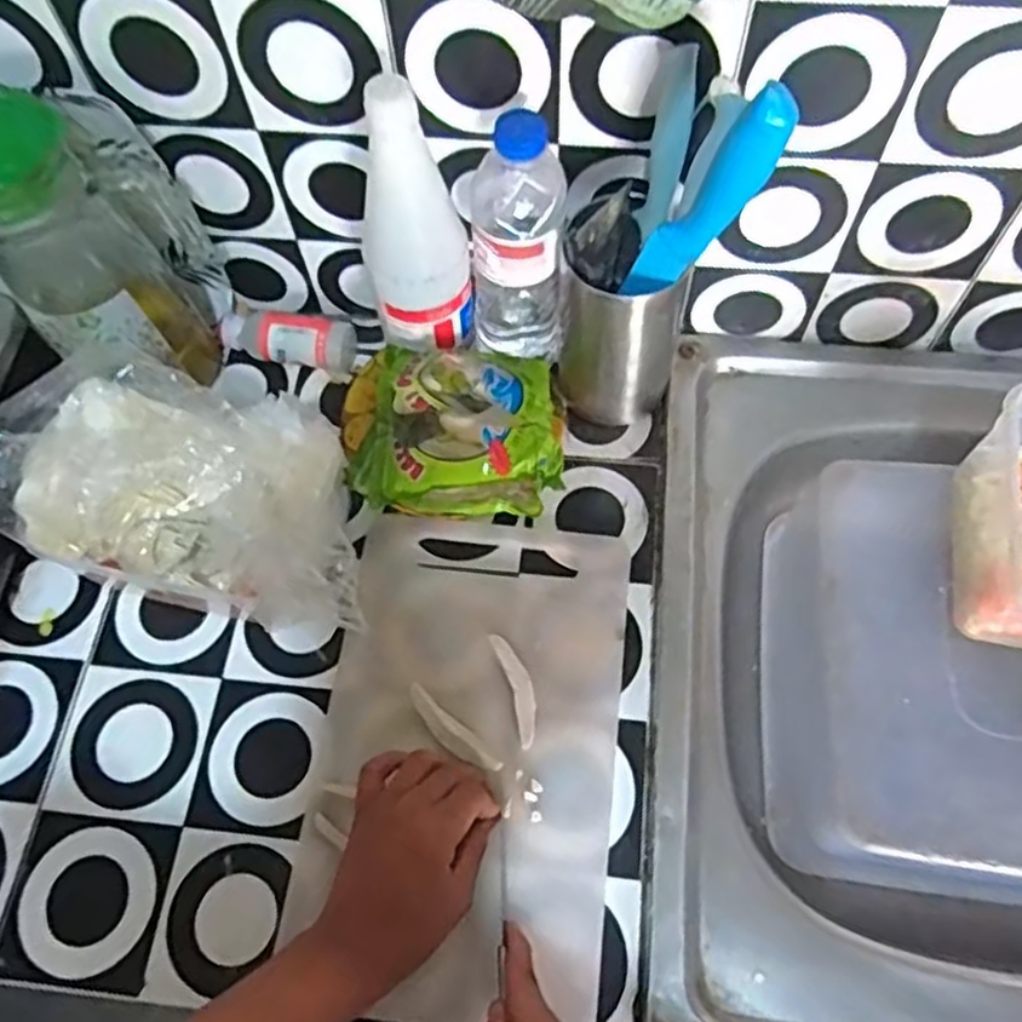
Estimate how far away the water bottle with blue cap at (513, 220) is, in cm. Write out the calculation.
Edge pixels: (522, 109), (511, 357)
True span ≈ 17.0 cm
Apparent span = √((522 - 511)² + (357 - 109)²) = 248 px
Focal length ≈ 840 px
Distance from the camera = focal length · true span / apparent span = 840 · 17.0 / 248 = 57.6 cm
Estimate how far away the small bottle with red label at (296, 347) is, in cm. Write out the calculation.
Edge pixels: (222, 323), (356, 352)
True span ≈ 11.4 cm
Apparent span = √((356 - 222)² + (352 - 323)²) = 137 px
Distance from the camera = focal length · true span / apparent span = 840 · 11.4 / 137 = 69.9 cm
